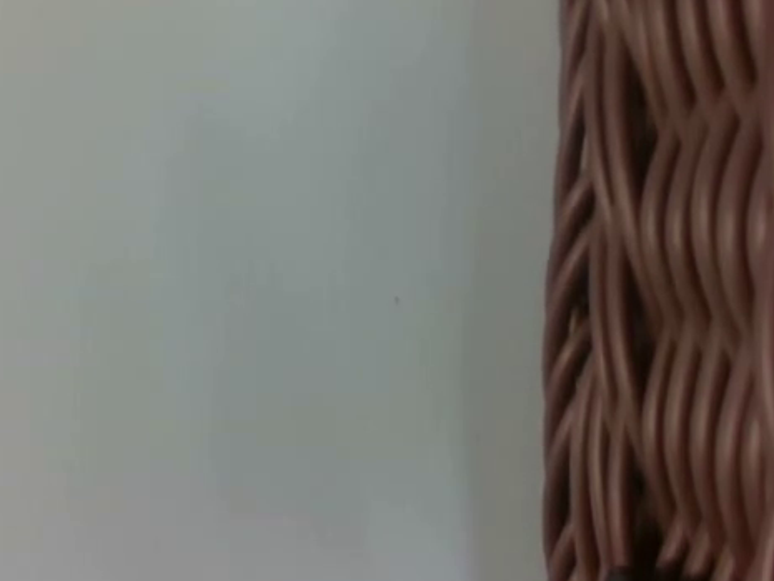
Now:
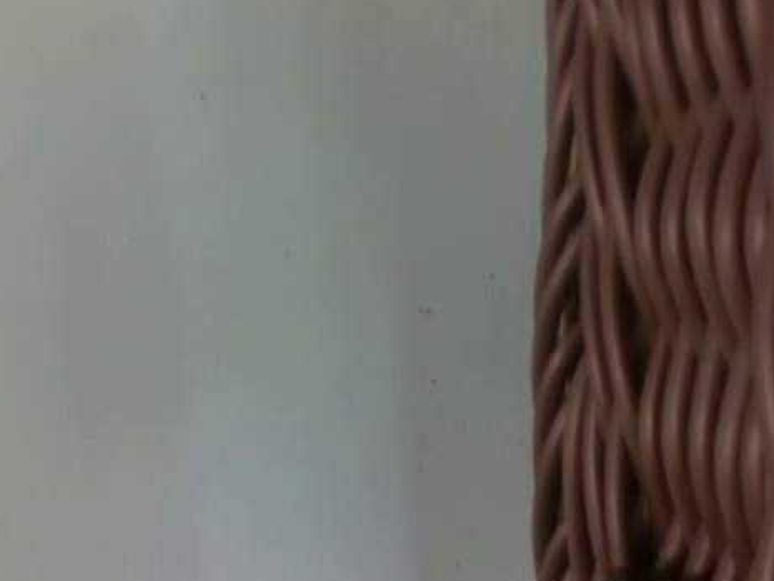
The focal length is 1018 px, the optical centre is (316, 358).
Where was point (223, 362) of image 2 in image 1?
[418, 541]
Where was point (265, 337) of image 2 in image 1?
[456, 515]
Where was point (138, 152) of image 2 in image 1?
[337, 352]
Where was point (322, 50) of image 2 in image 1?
[498, 249]
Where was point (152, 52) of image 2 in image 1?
[347, 264]
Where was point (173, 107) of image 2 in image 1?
[367, 310]
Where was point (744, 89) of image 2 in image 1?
on the gripper
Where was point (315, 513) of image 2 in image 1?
out of view
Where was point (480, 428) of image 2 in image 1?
out of view
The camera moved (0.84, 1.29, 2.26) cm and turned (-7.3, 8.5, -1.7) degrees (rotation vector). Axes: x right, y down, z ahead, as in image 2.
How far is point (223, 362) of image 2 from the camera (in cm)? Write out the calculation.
Match in image 1: (418, 541)
Lens distortion: small
Without the rotation = (418, 541) rotated by (7.3, -8.5, 1.7) degrees = (263, 409)
Disparity in y = 409 - 362 = 47 px
Pixels from centre = 409 - 358 = 51 px
Depth = (focal length × move down - pixels from centre × move ahead) / disparity = (1018 × 1.29 - 51 × 2.26) / 47 = (1313.22 - 115.26) / 47 = 1197.96 / 47 = 25.5 cm
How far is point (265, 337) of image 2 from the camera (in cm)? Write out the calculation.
Match in image 1: (456, 515)
Lens distortion: small
Without the rotation = (456, 515) rotated by (7.3, -8.5, 1.7) degrees = (300, 385)
Disparity in y = 385 - 337 = 48 px
Pixels from centre = 385 - 358 = 27 px
Depth = (focal length × move down - pixels from centre × move ahead) / disparity = (1018 × 1.29 - 27 × 2.26) / 48 = (1313.22 - 61.02) / 48 = 1252.2 / 48 = 26.1 cm
